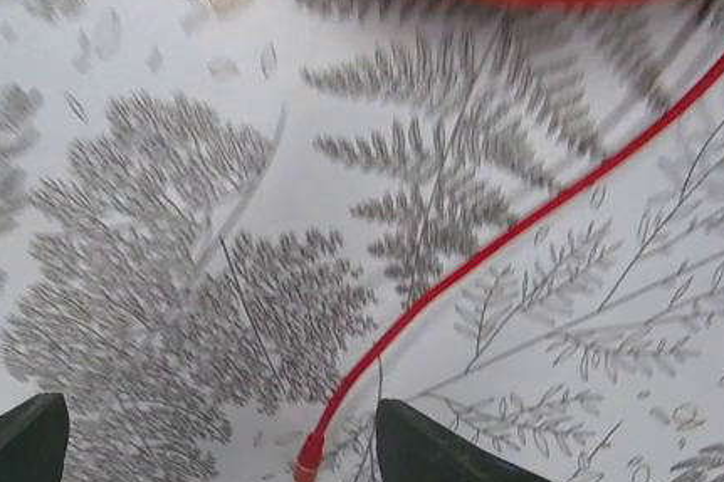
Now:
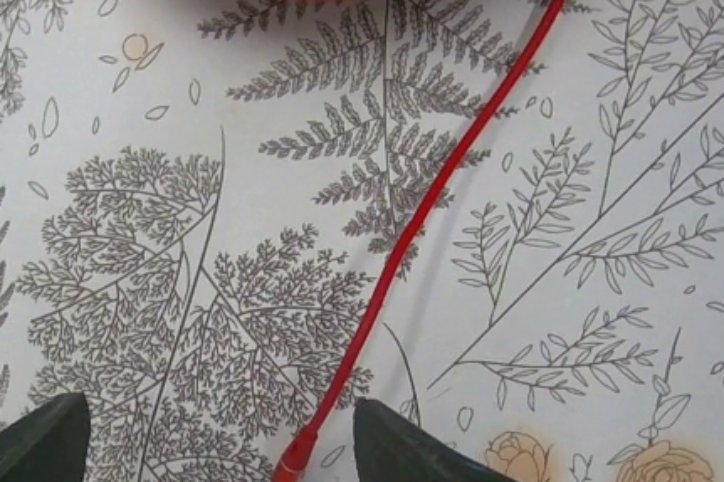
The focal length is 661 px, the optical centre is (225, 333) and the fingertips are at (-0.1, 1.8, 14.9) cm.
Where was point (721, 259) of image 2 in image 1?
[681, 378]
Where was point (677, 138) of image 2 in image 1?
[697, 264]
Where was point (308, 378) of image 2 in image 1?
[289, 367]
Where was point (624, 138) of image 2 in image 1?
[652, 248]
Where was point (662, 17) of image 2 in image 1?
out of view
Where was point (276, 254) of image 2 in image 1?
[296, 249]
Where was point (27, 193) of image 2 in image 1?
[63, 107]
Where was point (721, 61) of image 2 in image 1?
out of view
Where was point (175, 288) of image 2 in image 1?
[190, 250]
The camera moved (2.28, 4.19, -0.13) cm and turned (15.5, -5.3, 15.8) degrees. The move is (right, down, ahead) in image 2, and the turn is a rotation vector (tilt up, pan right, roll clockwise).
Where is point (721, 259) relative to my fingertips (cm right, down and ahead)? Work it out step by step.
Same point in image 1: (681, 378)
Lens distortion: small
Without the rotation = (681, 378) rotated by (-15.5, 5.3, -15.8) degrees = (814, 421)
Disparity in y = 421 − 259 = 162 px
Pixels from centre = 421 − 333 = 88 px
Depth = (focal length × move down − pixels from centre × move ahead) ÷ disparity = (661 × 4.19 − 88 × (-0.13)) ÷ 162 = (2769.59 − (-11.44)) ÷ 162 = 2781.03 ÷ 162 = 17.2 cm
Right of the camera ≈ 13.1 cm
Down from the camera ≈ -2.0 cm
Offset = (right, down, depth) − fingertips = (13.1, -2.0, 17.2) − (-0.1, 1.8, 14.9) = (13.2, -3.8, 2.3) cm
Would closing now pinch that exact spot? no
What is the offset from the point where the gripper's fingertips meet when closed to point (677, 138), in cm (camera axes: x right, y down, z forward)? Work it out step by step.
Same point in image 1: (697, 264)
Lens distortion: small
Without the rotation = (697, 264) rotated by (-15.5, 5.3, -15.8) degrees = (771, 301)
Disparity in y = 301 − 138 = 163 px
Pixels from centre = 301 − 333 = -32 px
Depth = (focal length × move down − pixels from centre × move ahead) ÷ disparity = (661 × 4.19 − (-32) × (-0.13)) ÷ 163 = (2769.59 − 4.16) ÷ 163 = 2765.43 ÷ 163 = 17.0 cm
Right of the camera ≈ 11.8 cm
Down from the camera ≈ -5.1 cm
Offset = (right, down, depth) − fingertips = (11.8, -5.1, 17.0) − (-0.1, 1.8, 14.9) = (11.9, -6.9, 2.1) cm
Would closing now pinch that exact spot? no
